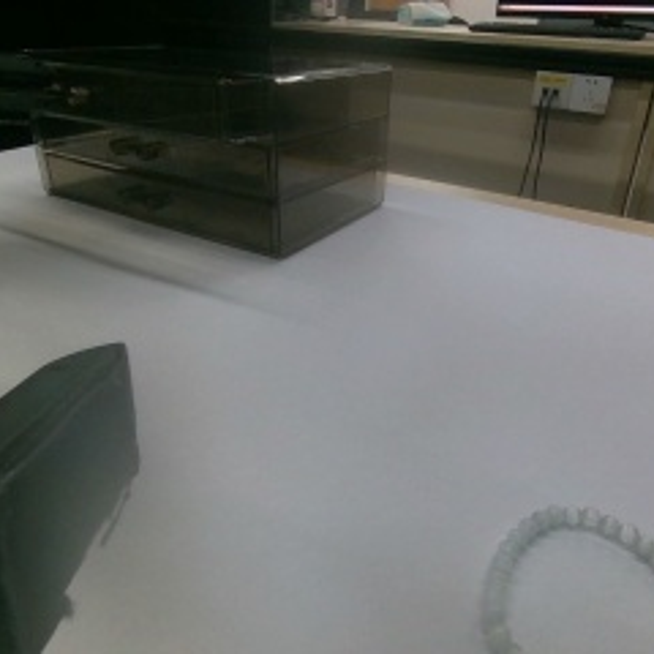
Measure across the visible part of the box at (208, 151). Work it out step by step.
True size ~ 26.0 cm
Edge pixels: (35, 139), (386, 165)
Size in the image = sqrt((386 - 35)**2 + (165 - 139)**2) = 352 px
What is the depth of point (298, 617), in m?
0.16
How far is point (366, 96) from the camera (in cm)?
39.0
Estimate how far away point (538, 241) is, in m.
0.40
